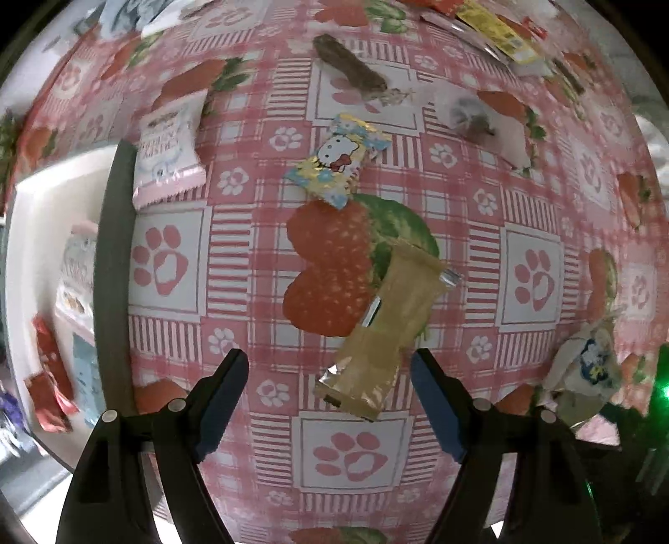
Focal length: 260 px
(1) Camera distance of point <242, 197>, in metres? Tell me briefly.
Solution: From the viewpoint of this photo, point <242, 197> is 0.253 m away.
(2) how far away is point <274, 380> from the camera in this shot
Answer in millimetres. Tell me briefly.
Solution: The estimated depth of point <274, 380> from the camera is 257 mm.
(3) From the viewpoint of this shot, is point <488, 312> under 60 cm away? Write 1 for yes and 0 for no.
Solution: 1
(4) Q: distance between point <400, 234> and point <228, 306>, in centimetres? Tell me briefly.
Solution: The direct distance between point <400, 234> and point <228, 306> works out to 19.4 cm.
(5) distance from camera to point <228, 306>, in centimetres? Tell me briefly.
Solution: Point <228, 306> lies at roughly 25.4 cm from the camera.
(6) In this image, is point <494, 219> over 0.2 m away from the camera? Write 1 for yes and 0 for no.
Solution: 1
